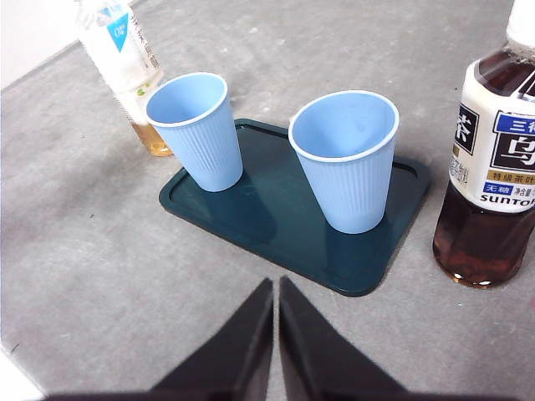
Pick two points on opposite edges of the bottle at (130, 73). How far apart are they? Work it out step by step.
Real span: about 5.9 cm
Edges: (109, 85), (156, 60)
Apparent span = sqrt((156 - 109)^2 + (85 - 60)^2) = 53 px
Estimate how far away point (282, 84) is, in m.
0.540
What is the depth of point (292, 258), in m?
0.347
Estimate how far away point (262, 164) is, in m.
0.439
